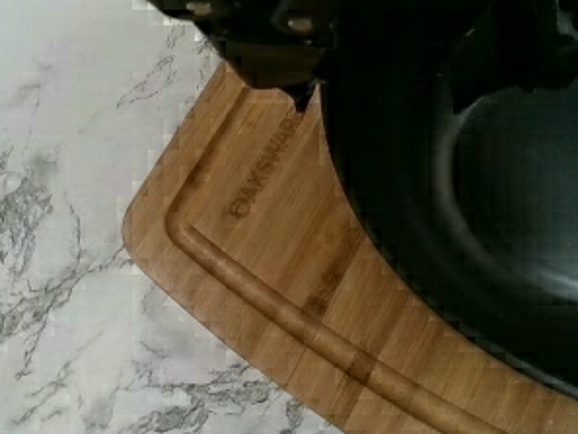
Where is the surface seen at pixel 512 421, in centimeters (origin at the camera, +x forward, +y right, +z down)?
(18.3, 6.7, 6.1)

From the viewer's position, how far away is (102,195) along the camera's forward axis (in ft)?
0.83

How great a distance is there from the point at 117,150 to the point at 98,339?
0.268ft

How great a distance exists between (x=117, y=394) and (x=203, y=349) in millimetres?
36

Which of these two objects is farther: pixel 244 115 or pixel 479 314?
pixel 244 115

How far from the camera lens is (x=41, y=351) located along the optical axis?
0.769 ft

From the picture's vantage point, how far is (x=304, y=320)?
20.3cm

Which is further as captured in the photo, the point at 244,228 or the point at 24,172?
the point at 24,172

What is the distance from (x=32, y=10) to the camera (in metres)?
0.30

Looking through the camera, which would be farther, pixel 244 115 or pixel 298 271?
pixel 244 115

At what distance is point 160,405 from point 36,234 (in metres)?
0.09

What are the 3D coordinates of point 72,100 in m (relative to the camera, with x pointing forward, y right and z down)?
(0.276, -0.100, -0.054)

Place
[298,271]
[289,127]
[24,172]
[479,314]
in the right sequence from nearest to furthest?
[479,314] → [298,271] → [289,127] → [24,172]

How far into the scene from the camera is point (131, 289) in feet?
0.78

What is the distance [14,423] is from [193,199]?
0.11 meters

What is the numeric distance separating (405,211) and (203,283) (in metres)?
0.07

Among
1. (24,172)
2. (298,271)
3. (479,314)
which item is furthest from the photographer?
(24,172)

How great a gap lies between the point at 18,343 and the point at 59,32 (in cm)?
15.2

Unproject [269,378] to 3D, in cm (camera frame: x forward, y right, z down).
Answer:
(19.8, -0.6, 5.3)

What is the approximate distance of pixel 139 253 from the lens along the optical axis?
0.720 feet

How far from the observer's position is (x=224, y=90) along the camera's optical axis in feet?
0.79

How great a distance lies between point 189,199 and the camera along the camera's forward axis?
0.23 m

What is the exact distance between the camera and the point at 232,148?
0.23 m
